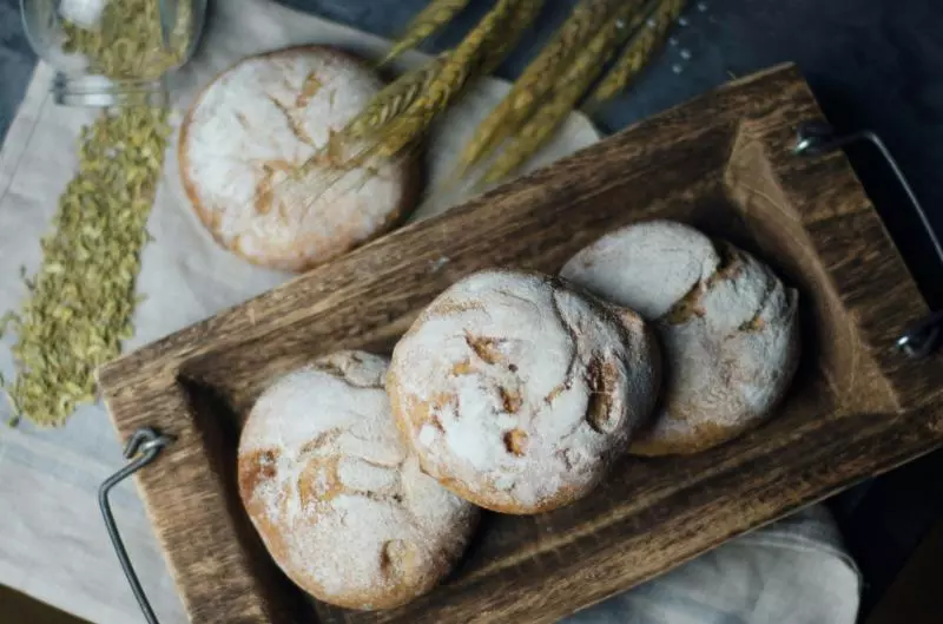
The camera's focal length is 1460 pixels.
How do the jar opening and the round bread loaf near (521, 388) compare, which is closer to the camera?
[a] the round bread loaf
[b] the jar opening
a
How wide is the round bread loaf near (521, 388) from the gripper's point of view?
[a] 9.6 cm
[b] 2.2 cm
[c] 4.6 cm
a
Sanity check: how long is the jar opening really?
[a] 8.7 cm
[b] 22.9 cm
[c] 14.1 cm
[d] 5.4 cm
d
